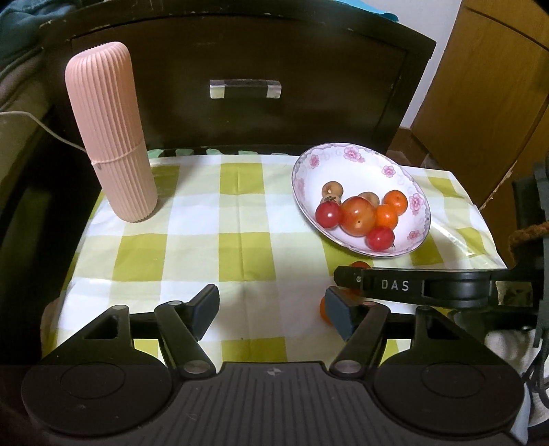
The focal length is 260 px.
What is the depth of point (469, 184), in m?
0.65
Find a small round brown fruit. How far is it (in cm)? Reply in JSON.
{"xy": [332, 188], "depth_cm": 29.8}
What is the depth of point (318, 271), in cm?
26.3
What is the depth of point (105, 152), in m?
0.18
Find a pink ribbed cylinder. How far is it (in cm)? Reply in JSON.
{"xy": [100, 73], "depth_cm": 12.9}
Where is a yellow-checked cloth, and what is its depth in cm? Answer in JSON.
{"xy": [227, 225], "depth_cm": 28.2}
